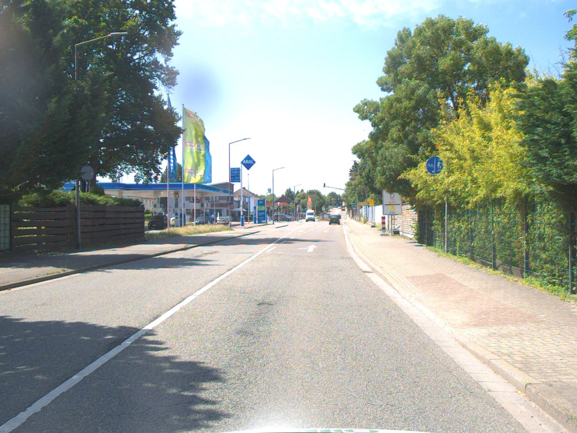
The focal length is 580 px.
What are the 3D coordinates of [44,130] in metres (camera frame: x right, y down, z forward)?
(-7.34, -2.48, 17.72)

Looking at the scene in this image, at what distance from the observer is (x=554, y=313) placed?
8.44m

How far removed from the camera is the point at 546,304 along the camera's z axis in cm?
916

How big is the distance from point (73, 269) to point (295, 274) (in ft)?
20.4

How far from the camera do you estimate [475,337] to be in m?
7.42

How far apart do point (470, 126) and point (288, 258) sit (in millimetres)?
7413

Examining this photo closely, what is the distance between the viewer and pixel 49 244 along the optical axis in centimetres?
2257

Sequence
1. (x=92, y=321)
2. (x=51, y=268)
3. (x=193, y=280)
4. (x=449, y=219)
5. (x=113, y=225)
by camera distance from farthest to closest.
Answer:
(x=113, y=225), (x=449, y=219), (x=51, y=268), (x=193, y=280), (x=92, y=321)

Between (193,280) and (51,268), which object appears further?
(51,268)

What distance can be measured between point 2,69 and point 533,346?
16.4 metres

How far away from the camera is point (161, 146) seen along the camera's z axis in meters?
36.9

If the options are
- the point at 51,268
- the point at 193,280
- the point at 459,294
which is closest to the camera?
the point at 459,294

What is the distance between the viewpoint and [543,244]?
12.1 metres

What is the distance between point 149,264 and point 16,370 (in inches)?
529

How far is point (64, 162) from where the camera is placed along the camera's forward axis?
63.9ft

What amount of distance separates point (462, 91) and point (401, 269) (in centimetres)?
1261

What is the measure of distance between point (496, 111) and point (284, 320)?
1076 cm

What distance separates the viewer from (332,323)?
8.51 m

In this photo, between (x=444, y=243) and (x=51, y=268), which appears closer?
(x=51, y=268)

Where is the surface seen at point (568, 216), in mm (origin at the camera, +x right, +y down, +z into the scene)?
(5227, 6, 10761)

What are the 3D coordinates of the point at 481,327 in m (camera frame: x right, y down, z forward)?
(2.68, 1.46, 8.04)

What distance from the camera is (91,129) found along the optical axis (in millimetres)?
19665

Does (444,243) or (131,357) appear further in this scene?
(444,243)
